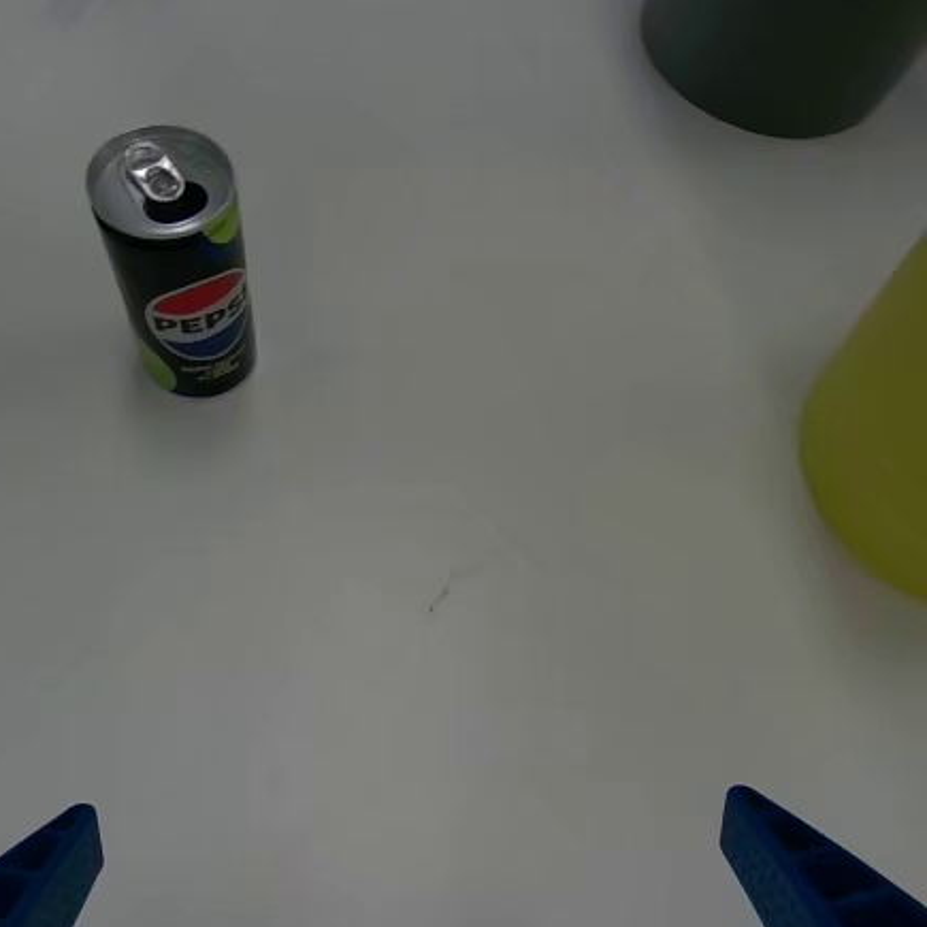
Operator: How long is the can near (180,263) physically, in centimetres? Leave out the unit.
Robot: 11.0
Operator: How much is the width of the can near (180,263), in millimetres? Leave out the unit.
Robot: 50
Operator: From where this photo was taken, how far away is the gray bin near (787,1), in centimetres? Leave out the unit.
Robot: 41.2
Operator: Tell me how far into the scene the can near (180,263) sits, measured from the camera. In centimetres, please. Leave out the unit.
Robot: 29.6
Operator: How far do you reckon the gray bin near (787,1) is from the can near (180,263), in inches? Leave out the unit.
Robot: 13.5
